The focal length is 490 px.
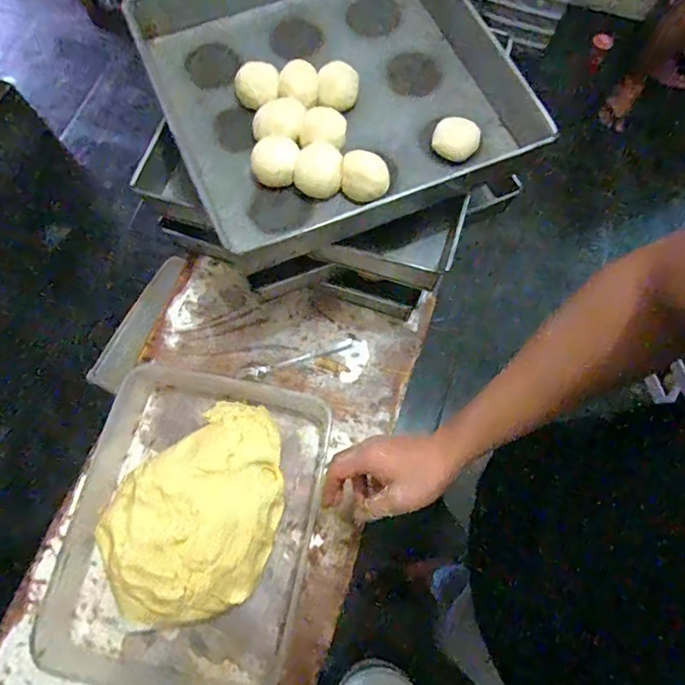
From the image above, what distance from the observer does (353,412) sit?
72.4 centimetres

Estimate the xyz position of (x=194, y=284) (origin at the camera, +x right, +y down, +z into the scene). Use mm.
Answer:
(-237, -92, 787)

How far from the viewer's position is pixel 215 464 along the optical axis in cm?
60.3

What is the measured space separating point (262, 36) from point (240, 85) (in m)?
0.126

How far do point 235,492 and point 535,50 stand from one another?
655mm

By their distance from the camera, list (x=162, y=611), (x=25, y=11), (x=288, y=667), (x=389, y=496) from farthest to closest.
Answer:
(x=25, y=11), (x=288, y=667), (x=162, y=611), (x=389, y=496)

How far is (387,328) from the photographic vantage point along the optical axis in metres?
0.772

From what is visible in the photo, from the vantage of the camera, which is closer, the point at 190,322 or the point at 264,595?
the point at 264,595

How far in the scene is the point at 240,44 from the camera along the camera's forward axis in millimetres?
711

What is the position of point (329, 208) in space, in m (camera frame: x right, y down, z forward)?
(-0.017, -0.170, 0.624)

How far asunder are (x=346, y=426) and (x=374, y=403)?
0.178 feet

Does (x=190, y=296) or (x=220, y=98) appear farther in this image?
(x=190, y=296)

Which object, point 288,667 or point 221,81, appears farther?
point 221,81

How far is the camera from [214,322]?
0.769 meters

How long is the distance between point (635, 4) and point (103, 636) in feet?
3.008

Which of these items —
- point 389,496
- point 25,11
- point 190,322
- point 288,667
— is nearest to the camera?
point 389,496

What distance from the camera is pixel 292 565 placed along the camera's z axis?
64.7cm

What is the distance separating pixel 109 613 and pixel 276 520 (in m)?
0.243

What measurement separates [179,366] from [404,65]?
540mm

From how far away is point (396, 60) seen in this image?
2.291 feet

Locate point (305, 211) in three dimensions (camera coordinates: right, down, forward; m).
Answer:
(-0.047, -0.166, 0.625)

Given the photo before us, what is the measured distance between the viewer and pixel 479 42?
70.3 centimetres

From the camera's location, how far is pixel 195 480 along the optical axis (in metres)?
0.593
